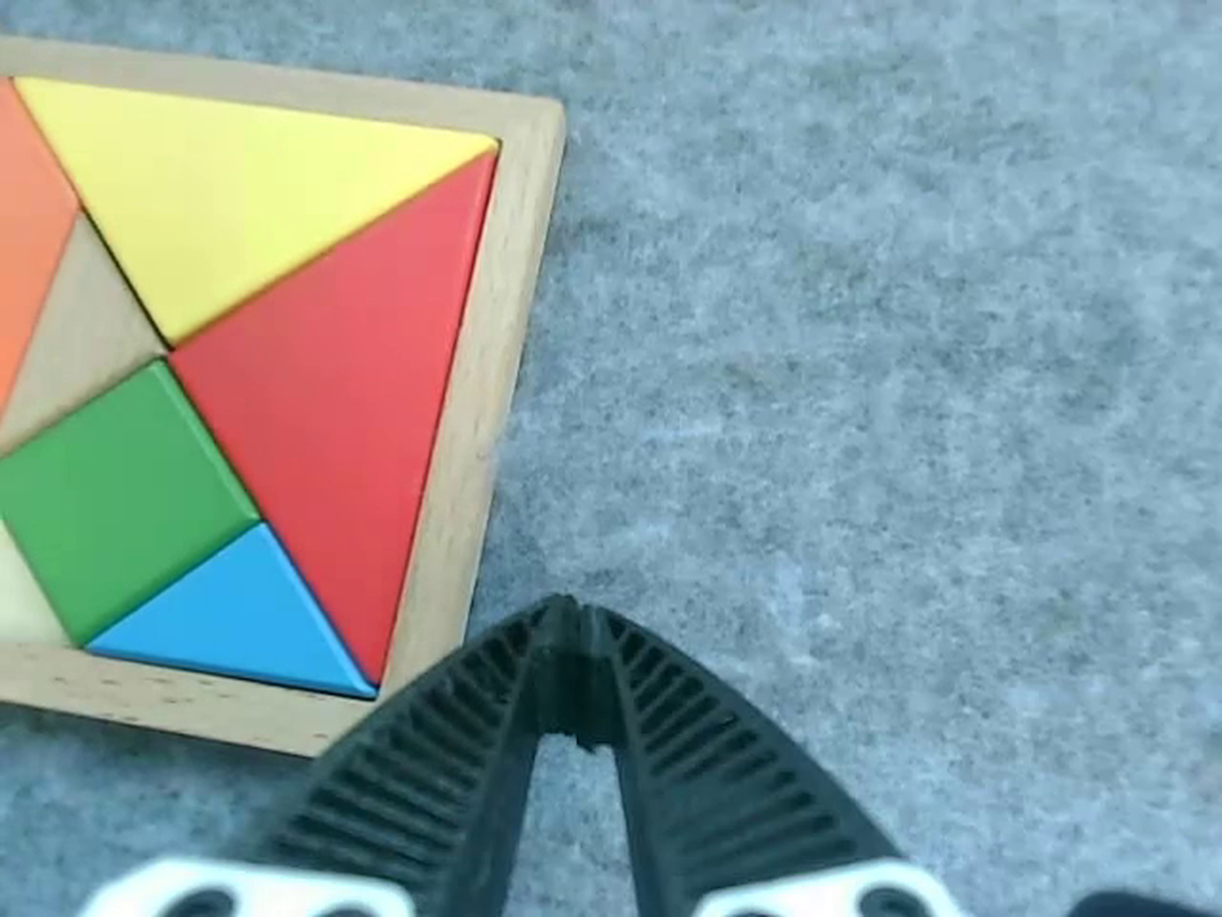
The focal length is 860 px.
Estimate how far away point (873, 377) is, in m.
0.151
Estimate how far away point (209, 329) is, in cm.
14.7
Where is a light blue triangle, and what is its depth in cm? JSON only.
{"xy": [243, 619], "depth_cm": 13.5}
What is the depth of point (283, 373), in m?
0.145
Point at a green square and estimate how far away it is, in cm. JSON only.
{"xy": [121, 495], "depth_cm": 14.0}
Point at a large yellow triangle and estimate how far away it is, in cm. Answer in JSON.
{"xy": [210, 195], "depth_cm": 15.4}
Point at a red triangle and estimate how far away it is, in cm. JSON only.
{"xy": [316, 383], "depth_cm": 14.5}
